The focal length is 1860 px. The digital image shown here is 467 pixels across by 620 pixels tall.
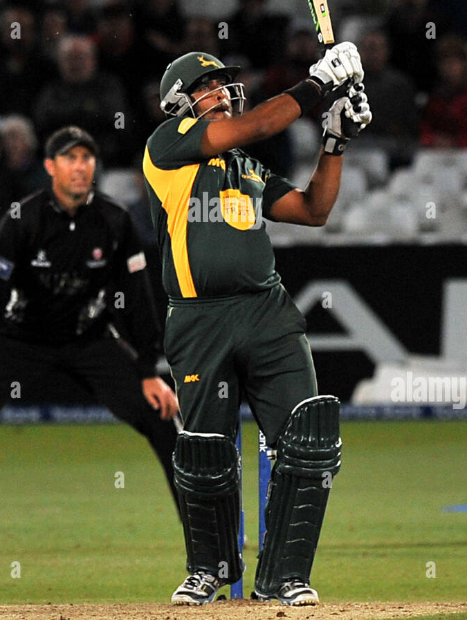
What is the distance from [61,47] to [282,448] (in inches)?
357

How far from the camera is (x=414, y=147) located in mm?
16592

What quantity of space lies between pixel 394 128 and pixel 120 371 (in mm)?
7904

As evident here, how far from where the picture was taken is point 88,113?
49.5ft

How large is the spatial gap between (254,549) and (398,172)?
709cm

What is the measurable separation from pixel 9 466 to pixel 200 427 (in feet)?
18.3

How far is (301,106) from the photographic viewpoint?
6737mm

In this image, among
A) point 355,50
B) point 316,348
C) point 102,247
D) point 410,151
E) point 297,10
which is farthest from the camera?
point 297,10

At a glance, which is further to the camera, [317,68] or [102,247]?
[102,247]

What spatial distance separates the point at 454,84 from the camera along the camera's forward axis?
1601 cm

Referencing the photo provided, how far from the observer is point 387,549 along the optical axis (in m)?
9.34

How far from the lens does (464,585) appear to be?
8210 millimetres

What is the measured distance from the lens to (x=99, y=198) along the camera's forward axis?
9.28 m

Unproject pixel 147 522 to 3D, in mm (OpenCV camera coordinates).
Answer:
(-470, 1158, 10186)

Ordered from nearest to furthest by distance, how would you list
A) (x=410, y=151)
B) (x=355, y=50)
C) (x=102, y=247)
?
(x=355, y=50), (x=102, y=247), (x=410, y=151)

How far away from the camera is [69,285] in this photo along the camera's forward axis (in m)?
9.17

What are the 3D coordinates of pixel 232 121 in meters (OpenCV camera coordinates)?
(0.00, -0.68, 6.74)

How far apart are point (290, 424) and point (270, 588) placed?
664 millimetres

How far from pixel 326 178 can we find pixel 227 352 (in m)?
0.75

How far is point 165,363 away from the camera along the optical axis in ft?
45.8

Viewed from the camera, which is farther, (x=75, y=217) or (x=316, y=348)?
(x=316, y=348)

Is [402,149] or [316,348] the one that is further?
[402,149]

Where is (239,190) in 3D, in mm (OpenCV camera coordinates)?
(23, -449, 6989)
